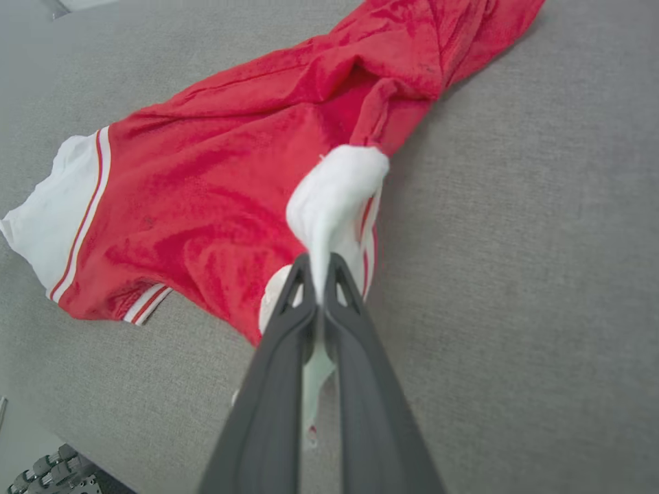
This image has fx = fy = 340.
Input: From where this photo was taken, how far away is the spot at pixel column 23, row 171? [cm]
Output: Roughly 34.6 cm from the viewpoint.
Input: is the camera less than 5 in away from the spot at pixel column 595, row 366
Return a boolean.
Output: False
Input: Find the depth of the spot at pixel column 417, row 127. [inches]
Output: It's roughly 9.5 in from the lens.
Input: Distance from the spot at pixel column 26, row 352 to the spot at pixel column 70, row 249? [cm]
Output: Best guess: 10.3 cm.
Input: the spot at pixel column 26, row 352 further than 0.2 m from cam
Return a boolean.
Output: True
